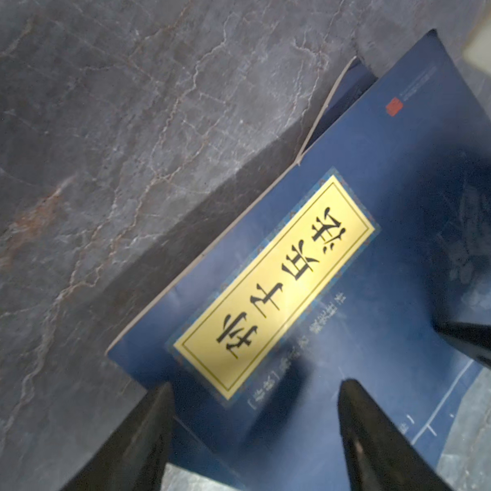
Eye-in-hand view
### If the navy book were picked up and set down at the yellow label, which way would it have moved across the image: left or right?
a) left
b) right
a

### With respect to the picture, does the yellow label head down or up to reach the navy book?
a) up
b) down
a

